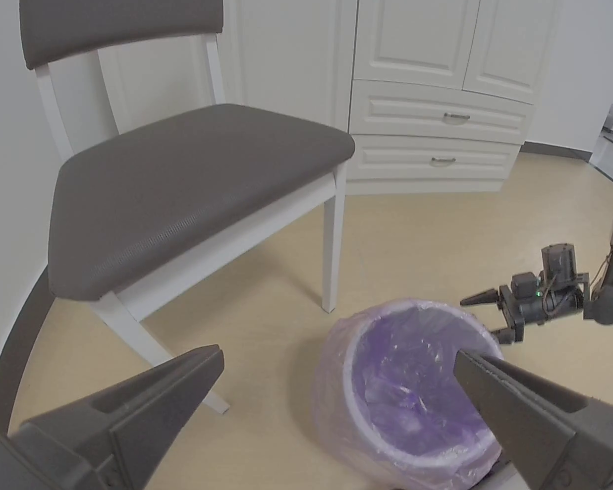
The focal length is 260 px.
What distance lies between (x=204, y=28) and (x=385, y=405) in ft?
2.503

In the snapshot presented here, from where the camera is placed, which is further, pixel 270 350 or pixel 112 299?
pixel 270 350

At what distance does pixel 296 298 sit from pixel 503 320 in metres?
0.567

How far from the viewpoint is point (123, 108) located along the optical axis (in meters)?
0.680

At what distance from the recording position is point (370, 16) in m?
0.548

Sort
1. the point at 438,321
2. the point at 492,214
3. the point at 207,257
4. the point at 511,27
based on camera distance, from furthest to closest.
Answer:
the point at 492,214
the point at 511,27
the point at 438,321
the point at 207,257

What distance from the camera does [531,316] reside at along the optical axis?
0.309 m

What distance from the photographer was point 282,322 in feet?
2.018

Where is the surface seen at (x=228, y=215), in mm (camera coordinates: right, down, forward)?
(-72, -27, 231)

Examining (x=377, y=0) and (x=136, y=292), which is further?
(x=377, y=0)

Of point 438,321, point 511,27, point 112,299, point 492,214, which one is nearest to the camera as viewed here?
point 112,299

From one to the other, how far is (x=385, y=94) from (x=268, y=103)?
1.229 ft

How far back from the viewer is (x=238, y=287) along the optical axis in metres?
0.695

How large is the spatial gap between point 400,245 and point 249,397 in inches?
23.87

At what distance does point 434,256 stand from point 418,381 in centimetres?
46.6

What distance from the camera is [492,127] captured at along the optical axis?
781 millimetres

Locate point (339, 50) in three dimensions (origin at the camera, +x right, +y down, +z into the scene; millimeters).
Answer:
(83, -563, 621)

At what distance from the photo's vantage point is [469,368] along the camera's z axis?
72mm

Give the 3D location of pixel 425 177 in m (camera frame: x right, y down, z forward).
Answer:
(0.481, -0.273, 0.946)

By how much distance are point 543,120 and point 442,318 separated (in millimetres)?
1986

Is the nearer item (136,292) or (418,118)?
(136,292)

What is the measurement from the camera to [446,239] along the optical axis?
80.6 cm

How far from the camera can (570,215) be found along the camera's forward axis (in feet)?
2.907
